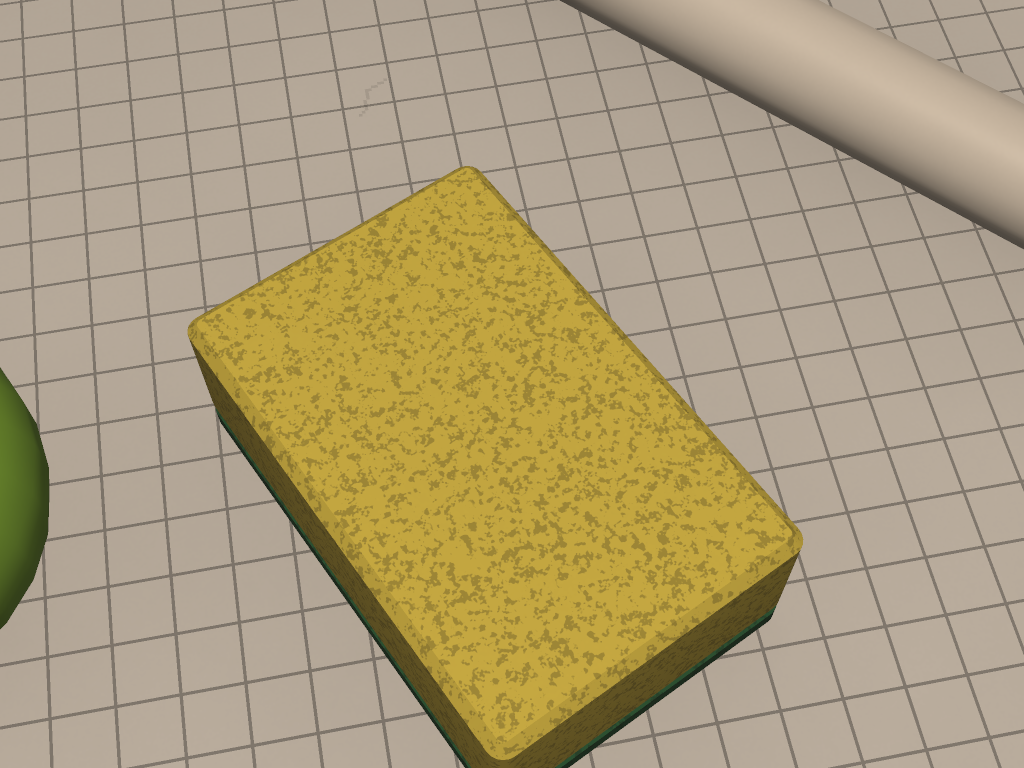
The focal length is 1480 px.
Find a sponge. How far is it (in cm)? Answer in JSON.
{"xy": [494, 475], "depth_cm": 23.8}
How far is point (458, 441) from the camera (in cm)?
24.1
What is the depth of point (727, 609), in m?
0.232
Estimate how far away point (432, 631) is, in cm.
22.5
